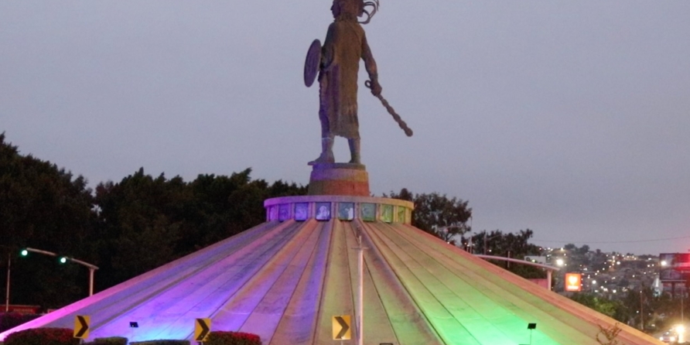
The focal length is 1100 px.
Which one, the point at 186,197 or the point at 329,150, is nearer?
the point at 329,150

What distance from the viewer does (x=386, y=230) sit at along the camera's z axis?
45572 millimetres

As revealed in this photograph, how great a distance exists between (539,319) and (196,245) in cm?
3880

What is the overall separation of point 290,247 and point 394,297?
6012mm

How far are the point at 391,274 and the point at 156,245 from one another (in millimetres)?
29516

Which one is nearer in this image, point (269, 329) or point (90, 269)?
point (269, 329)

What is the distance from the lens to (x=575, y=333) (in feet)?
128

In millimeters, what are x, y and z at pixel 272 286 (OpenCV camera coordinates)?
(-2638, 4162, 40185)

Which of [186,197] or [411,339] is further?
[186,197]

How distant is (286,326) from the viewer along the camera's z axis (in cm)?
3700

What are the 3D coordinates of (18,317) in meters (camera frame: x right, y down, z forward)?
(-14.25, 6.32, 47.82)

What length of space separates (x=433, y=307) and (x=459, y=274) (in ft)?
14.7

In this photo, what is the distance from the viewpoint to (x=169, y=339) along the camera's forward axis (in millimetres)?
32345

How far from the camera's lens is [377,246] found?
143 ft

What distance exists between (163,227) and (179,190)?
342 inches

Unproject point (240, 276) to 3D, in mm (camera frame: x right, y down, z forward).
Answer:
(-3910, 3910, 41385)

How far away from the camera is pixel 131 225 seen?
70.1 meters

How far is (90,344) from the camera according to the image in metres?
31.7

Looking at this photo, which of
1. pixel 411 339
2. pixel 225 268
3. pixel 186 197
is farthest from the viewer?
pixel 186 197

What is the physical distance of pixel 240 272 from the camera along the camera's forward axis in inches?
1647

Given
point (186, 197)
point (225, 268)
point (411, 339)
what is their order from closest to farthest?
1. point (411, 339)
2. point (225, 268)
3. point (186, 197)

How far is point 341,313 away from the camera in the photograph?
3772 cm

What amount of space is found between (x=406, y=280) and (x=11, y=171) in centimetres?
2937
